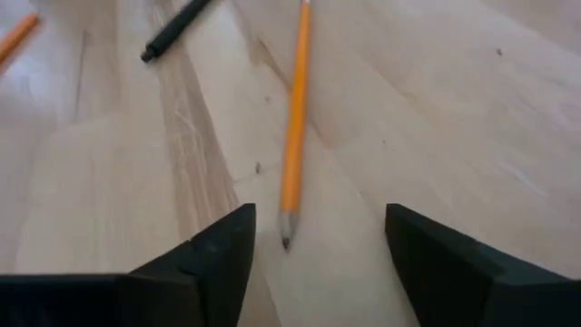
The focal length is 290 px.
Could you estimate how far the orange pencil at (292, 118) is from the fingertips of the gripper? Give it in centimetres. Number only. 5.7
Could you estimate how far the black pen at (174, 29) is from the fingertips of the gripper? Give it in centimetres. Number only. 17.4
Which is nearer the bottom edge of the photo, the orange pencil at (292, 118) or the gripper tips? the gripper tips
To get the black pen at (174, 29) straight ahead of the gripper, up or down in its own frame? up
